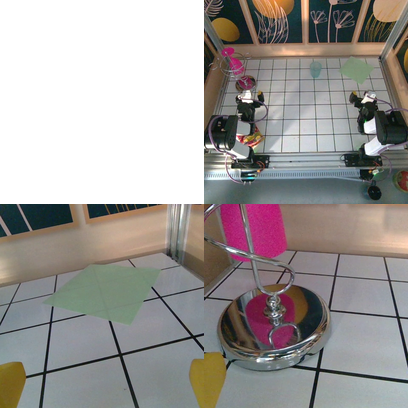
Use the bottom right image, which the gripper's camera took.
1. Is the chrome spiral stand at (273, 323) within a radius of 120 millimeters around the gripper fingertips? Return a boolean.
false
